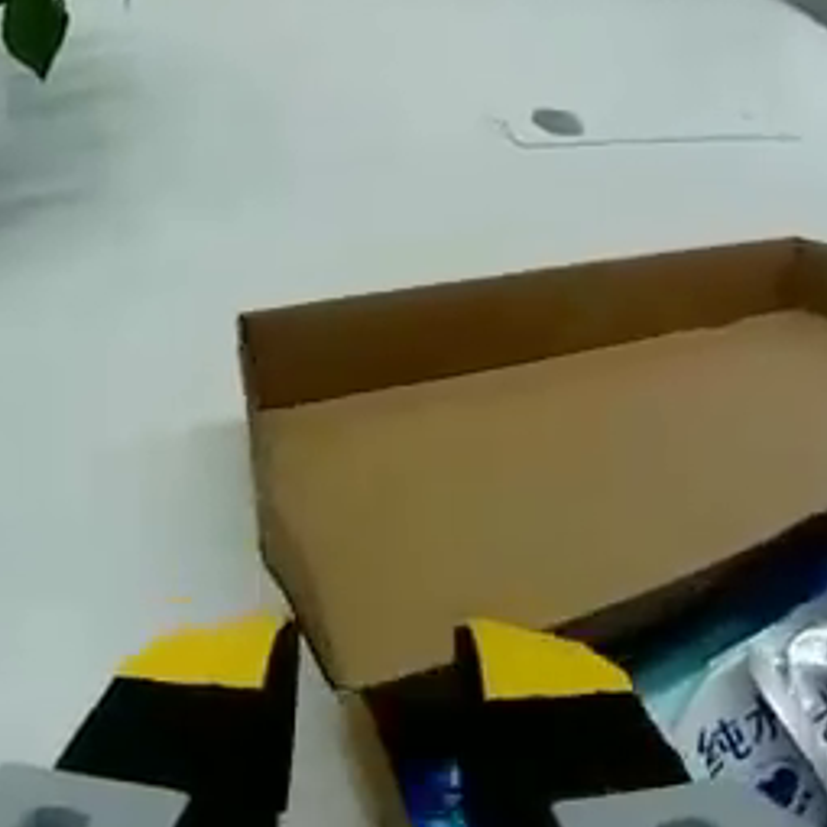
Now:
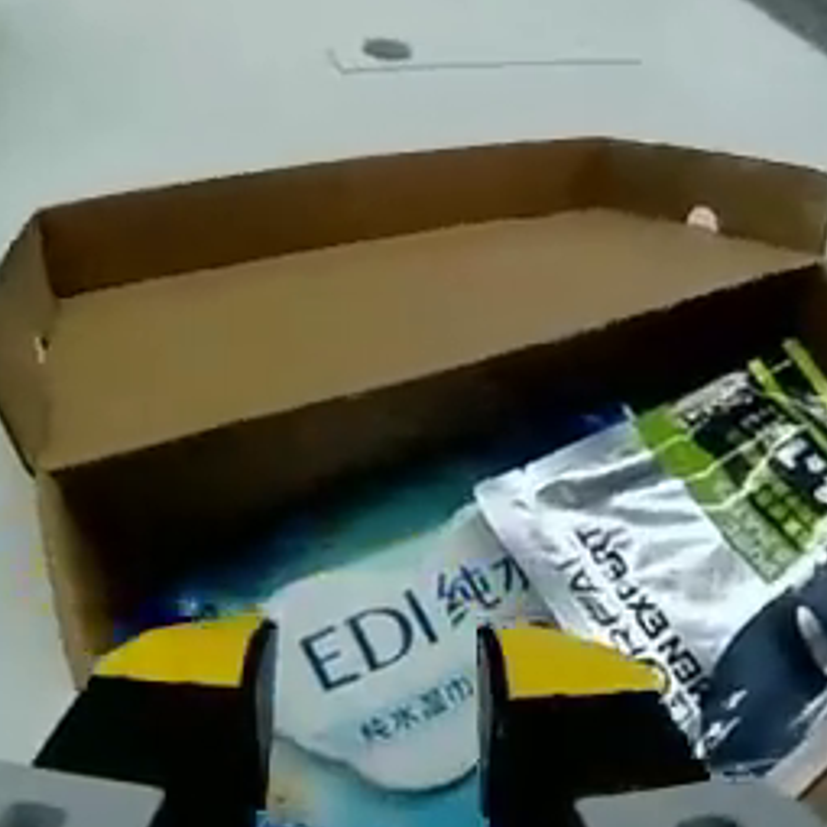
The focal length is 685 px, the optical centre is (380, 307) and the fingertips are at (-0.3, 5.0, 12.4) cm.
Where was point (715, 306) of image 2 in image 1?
out of view
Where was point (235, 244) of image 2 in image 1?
[455, 358]
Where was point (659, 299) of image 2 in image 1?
out of view
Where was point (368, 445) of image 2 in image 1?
[653, 617]
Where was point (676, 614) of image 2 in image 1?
out of view
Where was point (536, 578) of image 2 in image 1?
[795, 731]
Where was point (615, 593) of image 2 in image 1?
out of view
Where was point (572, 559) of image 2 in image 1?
[823, 710]
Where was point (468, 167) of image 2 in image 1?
[681, 274]
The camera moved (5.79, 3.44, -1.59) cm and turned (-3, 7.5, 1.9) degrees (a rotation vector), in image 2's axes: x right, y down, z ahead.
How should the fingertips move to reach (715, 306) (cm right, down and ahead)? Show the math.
Match in image 1: out of view, so can't triangulate
Estimated depth ≈ 22.2 cm
Right of the camera ≈ 11.8 cm
Down from the camera ≈ 0.0 cm
From the fingertips = (right, down, depth) - fingertips = (11.8, 0.0, 22.2) - (-0.3, 5.0, 12.4) = (12.1, -5.0, 9.8) cm
Between the fingers? no
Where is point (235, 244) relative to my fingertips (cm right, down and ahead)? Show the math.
Match in image 1: (455, 358)
Lens distortion: small
Corrected for the turn = (455, 358) rotated by (3, -7.5, -1.9) degrees = (366, 321)
Disparity in x = 366 - 235 = 131 px
Pixels from centre = 366 - 380 = -14 px
Depth = (focal length * move right - pixels from centre * move ahead) / disparity = (685 * 5.79 - (-14) * (-1.59)) / 131 = (3966.15 - 22.26) / 131 = 3943.89 / 131 = 30.1 cm
Right of the camera = (x - centre x) * depth / focal length = (235 - 380) * 30.1 / 685 = -6.4 cm
Down from the camera = (y - centre y) * depth / focal length = (244 - 307) * 30.1 / 685 = -2.8 cm
From the fingertips = (right, down, depth) - fingertips = (-6.4, -2.8, 30.1) - (-0.3, 5.0, 12.4) = (-6.1, -7.8, 17.7) cm
Between the fingers? no
